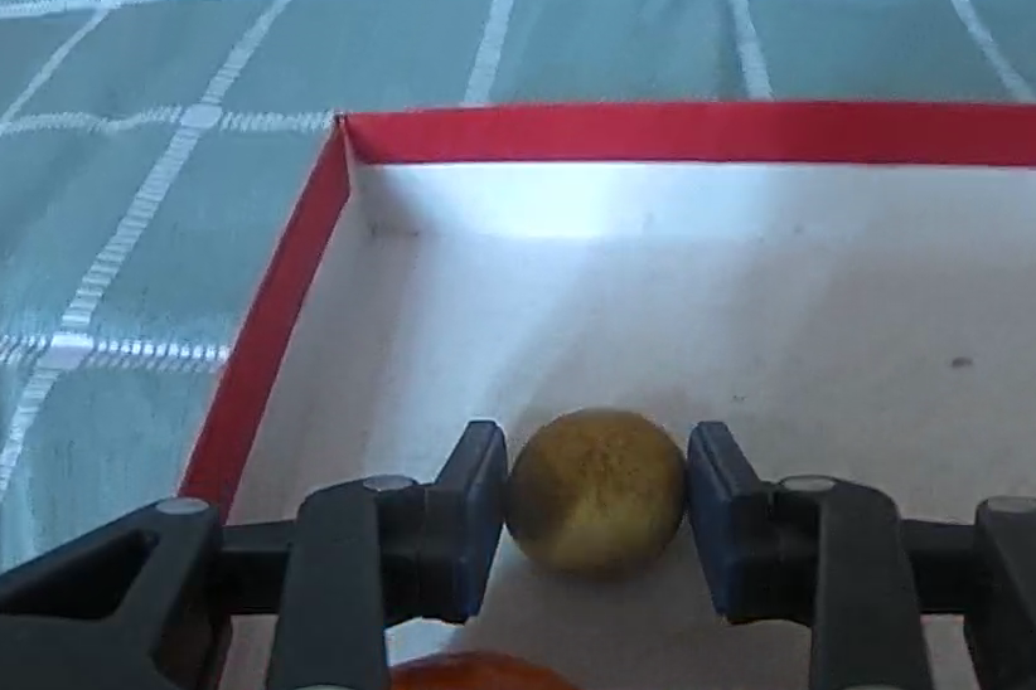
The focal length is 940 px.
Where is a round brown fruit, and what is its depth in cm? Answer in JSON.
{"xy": [598, 492], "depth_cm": 13.9}
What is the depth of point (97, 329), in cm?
20.6
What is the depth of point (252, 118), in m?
0.283
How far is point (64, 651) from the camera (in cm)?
6.0
